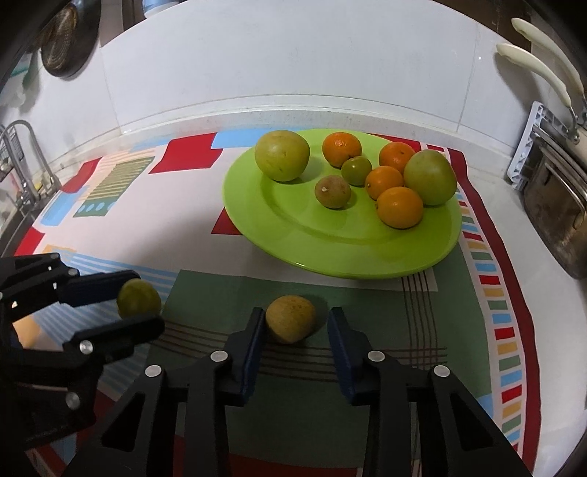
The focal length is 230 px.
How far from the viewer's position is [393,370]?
67mm

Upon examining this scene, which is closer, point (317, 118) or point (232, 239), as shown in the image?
point (232, 239)

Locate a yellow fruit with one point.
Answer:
[291,318]

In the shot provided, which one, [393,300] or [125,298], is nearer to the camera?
[125,298]

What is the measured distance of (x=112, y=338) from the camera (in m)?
0.075

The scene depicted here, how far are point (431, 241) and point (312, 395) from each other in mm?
129

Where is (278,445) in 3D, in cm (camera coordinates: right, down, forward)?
(-1.0, 9.8, 8.3)

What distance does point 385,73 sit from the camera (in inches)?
8.21

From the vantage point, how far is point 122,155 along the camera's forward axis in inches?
11.71

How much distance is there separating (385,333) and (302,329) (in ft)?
0.171

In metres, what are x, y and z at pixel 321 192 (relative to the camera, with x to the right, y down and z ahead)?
(0.019, -0.047, 0.170)

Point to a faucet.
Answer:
(22,161)

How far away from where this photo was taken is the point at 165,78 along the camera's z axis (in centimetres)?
22.5

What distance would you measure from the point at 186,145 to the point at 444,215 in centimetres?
33.4

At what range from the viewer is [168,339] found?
0.119 m

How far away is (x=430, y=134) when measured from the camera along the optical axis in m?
0.247

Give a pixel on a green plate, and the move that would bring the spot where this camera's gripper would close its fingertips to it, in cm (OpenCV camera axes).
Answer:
(422,257), offset (8.2, -3.3, 0.5)

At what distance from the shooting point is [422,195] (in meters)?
0.161

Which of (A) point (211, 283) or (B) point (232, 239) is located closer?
(A) point (211, 283)

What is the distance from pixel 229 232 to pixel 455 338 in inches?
7.26
